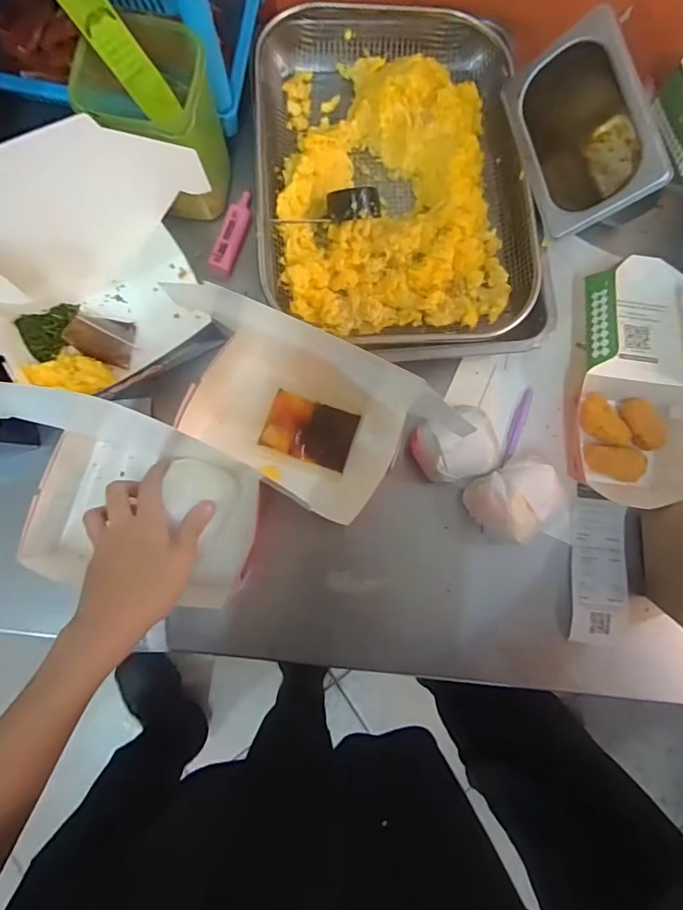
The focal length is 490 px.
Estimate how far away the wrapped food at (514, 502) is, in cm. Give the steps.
Edge pixels: (475, 522), (559, 478)
True size ≈ 9.2 cm
Apparent size = sqrt((559 - 475)^2 + (522 - 478)^2) = 95 px
Distance = focal length * true size / apparent size = 490 * 9.2 / 95 = 47.5 cm
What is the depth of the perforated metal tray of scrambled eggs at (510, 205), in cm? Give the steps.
Edge pixels: (398, 4), (398, 350)
True size ≈ 37.8 cm
Apparent size = 350 - 4 = 346 px
Distance = focal length * true size / apparent size = 490 * 37.8 / 346 = 53.5 cm
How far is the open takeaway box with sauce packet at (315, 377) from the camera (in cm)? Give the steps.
Edge pixels: (165, 284), (468, 433)
True size ≈ 32.7 cm
Apparent size = sqrt((468 - 165)^2 + (433 - 284)^2) = 338 px
Distance = focal length * true size / apparent size = 490 * 32.7 / 338 = 47.4 cm
